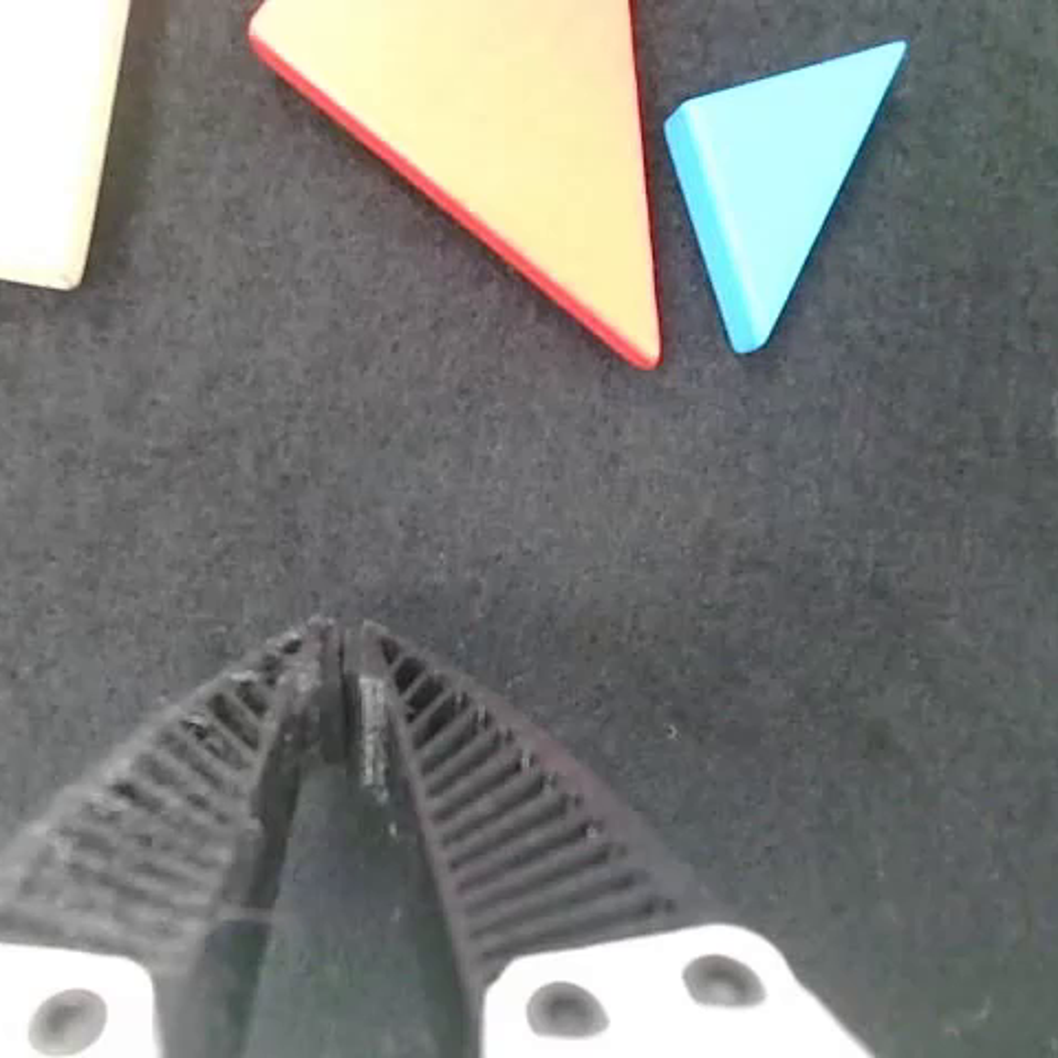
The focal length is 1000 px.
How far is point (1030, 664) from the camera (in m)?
0.159
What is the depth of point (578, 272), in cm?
14.2
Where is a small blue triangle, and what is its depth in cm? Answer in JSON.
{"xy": [765, 148], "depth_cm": 14.6}
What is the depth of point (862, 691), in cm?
15.2
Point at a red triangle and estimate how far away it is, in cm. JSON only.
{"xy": [413, 82], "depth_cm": 13.9}
